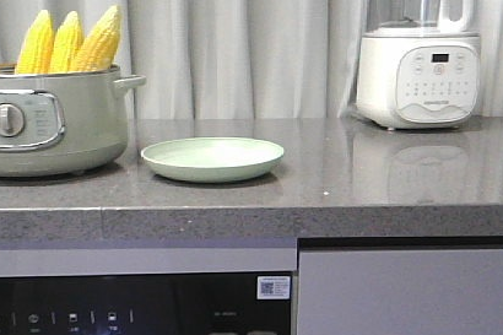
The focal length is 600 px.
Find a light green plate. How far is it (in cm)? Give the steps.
Location: (242, 156)
Edge pixels: (144, 160), (279, 160)
Size in the image = 279 − 144 = 135 px
Real size ≈ 18.6 cm
Depth = focal length × real size / size in the image = 600 × 18.6 / 135 = 82.7 cm
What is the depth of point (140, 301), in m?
0.76
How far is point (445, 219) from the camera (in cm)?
72.3
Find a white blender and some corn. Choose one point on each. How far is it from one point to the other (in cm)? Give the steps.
White blender: pixel (420, 43), depth ≈ 105.5 cm
Corn: pixel (38, 42), depth ≈ 90.6 cm
Gap in the image plane ≈ 61.1 cm
Depth gap = 105.5 − 90.6 = 14.9 cm
Total distance = √(gap in the image plane² + depth gap²) = √(61.1² + 14.9²) = 62.9 cm
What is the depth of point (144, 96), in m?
1.32
